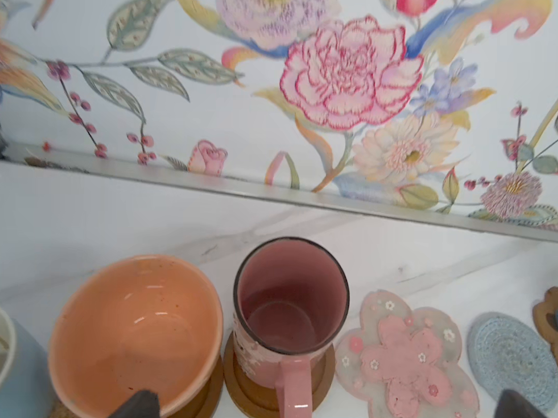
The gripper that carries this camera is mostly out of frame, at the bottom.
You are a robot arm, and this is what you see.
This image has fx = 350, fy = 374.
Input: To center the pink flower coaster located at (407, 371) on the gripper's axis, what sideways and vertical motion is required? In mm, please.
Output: Shift 89 mm right and 217 mm down.
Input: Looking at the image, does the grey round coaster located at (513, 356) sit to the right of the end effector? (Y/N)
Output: Y
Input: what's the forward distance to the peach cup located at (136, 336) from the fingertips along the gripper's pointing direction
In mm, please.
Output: 180 mm forward.
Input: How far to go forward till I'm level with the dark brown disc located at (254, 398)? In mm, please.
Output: Still 154 mm.
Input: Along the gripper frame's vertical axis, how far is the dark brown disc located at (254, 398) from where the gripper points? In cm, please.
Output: In the tool frame, the vertical correction needed to align with the dark brown disc located at (254, 398) is 20 cm down.
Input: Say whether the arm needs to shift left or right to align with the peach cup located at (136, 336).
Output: Pretty sure it's left.
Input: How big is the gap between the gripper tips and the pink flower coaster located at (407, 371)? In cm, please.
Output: About 31 cm.
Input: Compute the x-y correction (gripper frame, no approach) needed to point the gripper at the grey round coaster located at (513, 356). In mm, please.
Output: Move the gripper 219 mm right and 228 mm down.
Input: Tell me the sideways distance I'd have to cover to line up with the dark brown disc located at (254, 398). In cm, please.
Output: Roughly 6 cm left.
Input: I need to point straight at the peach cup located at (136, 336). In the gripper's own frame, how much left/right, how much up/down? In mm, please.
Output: The alignment correction needed for the peach cup located at (136, 336) in the tool frame is 173 mm left and 150 mm down.
